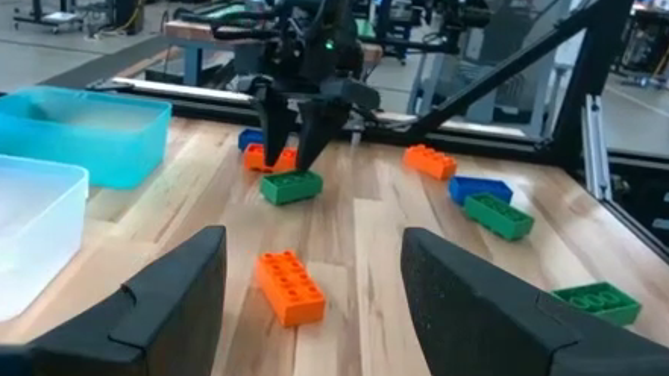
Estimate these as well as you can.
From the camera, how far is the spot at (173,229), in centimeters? approx. 44.8 centimeters
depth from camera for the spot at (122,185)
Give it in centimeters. approx. 50.0 centimeters
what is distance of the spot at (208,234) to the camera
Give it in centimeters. approx. 9.8 centimeters
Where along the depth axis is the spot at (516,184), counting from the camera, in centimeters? approx. 67.8 centimeters
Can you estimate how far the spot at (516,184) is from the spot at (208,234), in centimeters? approx. 63.7 centimeters
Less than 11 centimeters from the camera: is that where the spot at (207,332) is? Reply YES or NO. YES
